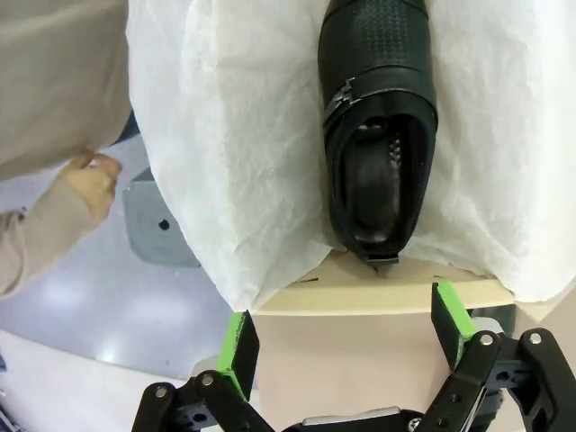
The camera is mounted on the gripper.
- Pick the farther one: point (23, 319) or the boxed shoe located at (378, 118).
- point (23, 319)
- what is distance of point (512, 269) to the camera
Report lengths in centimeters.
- 19.3 cm
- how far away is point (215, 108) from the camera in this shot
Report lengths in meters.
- 0.177 m
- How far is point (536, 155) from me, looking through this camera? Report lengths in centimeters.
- 16.7 cm
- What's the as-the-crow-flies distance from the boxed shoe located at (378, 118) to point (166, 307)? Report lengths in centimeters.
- 157.6 cm
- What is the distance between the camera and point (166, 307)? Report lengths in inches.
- 60.3 in
